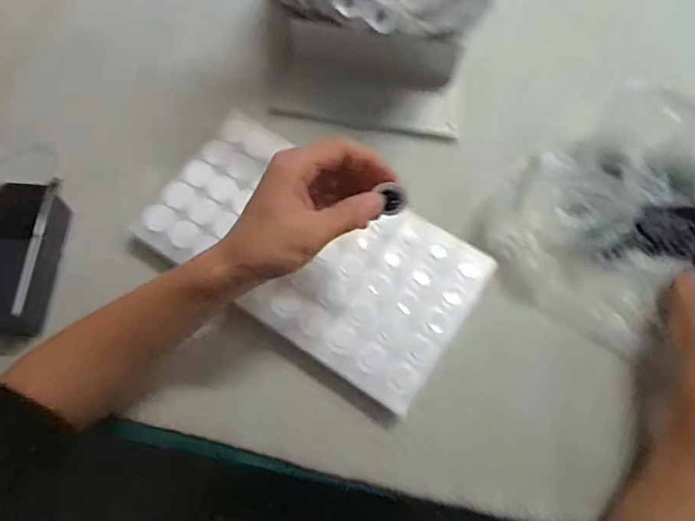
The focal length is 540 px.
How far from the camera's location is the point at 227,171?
0.504 meters

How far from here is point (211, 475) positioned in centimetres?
42.2

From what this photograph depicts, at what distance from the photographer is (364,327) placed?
462 millimetres

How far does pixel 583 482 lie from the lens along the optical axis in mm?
442

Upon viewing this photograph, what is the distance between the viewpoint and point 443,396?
1.529ft

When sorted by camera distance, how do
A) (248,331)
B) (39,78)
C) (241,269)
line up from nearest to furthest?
1. (241,269)
2. (248,331)
3. (39,78)

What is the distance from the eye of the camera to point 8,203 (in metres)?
0.452

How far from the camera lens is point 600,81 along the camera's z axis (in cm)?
60.8

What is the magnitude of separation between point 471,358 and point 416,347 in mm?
56

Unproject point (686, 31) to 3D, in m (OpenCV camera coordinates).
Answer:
(0.379, -0.257, 0.632)

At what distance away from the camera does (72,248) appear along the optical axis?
0.487 metres

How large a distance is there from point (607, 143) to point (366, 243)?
26.9cm

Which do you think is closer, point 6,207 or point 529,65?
point 6,207

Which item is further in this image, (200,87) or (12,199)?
(200,87)

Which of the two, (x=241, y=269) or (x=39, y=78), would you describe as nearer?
(x=241, y=269)

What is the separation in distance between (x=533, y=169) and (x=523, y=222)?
50 mm

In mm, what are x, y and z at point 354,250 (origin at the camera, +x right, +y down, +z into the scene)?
(6, -9, 487)

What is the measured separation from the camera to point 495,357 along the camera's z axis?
47.6 centimetres

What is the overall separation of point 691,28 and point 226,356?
0.624 metres

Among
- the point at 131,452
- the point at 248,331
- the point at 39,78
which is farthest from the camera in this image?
the point at 39,78

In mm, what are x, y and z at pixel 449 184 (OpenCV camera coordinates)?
(104, -78, 561)

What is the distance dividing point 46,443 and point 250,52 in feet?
1.509

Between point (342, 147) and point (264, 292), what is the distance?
165 mm
